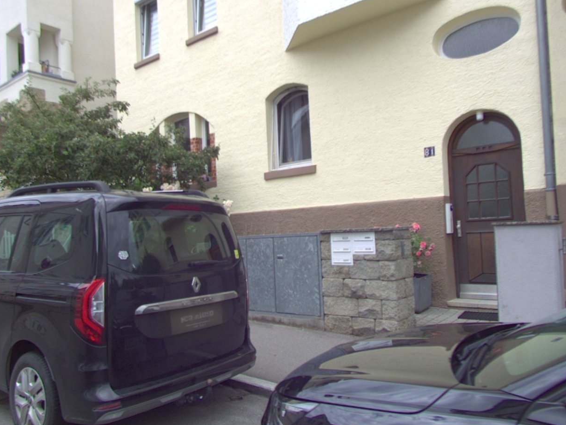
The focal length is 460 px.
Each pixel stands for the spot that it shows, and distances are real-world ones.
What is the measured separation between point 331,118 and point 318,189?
1233 mm

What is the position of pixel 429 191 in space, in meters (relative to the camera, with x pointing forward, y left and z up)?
(7.22, -2.22, 0.31)

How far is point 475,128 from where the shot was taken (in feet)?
23.4

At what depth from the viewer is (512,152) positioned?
6.80 m

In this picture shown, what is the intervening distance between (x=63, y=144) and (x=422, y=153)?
6.37 m

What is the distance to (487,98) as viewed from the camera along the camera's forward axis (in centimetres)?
677

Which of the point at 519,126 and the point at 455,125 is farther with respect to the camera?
the point at 455,125

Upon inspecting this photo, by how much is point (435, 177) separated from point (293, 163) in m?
2.85

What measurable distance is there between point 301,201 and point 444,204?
260 cm

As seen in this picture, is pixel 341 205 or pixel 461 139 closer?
pixel 461 139

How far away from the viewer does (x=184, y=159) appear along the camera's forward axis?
8636mm

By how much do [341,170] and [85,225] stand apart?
18.8ft

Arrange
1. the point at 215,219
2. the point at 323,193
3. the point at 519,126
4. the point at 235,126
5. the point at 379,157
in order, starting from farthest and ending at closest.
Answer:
the point at 235,126 → the point at 323,193 → the point at 379,157 → the point at 519,126 → the point at 215,219

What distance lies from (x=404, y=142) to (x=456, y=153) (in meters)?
0.79

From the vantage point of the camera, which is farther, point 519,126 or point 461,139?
point 461,139

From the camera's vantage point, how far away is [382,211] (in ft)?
25.1

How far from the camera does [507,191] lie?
22.6ft

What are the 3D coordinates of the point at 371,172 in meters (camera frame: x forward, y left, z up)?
(7.80, -1.45, 0.65)

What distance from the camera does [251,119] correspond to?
369 inches

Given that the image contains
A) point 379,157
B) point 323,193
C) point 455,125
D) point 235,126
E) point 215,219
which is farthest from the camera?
point 235,126

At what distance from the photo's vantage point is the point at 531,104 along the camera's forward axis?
6.43m

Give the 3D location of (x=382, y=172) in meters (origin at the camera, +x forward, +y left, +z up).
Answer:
(7.71, -1.61, 0.63)

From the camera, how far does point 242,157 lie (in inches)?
375
